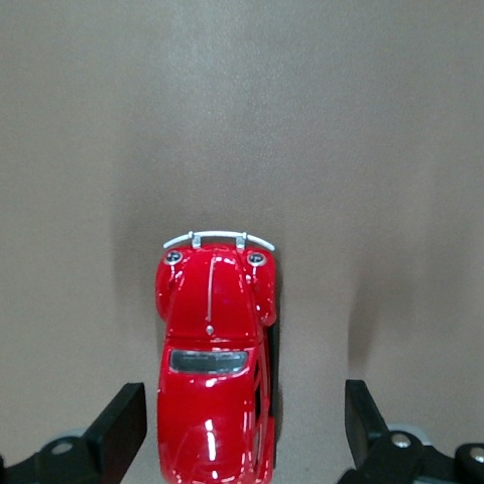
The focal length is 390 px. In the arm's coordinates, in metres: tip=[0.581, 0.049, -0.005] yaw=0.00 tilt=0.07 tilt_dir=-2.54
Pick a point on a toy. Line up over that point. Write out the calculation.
Toy: pixel (215, 286)
Spot straight below the gripper: (246, 394)
Error right in the image ≈ -0.006 m
Error up in the image ≈ 0.052 m
Image right, in the arm's axes = (cos(yaw), sin(yaw)) = (cos(0.00), sin(0.00)) = (1.000, 0.000)
Image up, in the arm's axes = (-sin(yaw), cos(yaw)) = (0.000, 1.000)
Move = error right × image right + error up × image up = -0.006 × (1.000, 0.000) + 0.052 × (0.000, 1.000) = (-0.006, 0.052) m
Target = tip + move = (0.581, 0.049) + (-0.006, 0.052) = (0.575, 0.101) m
Length of the move = √((-0.006)² + 0.052²) = 0.052 m
Lined up before the move (within 0.02 m)? 0.052 ≥ 0.02, so no
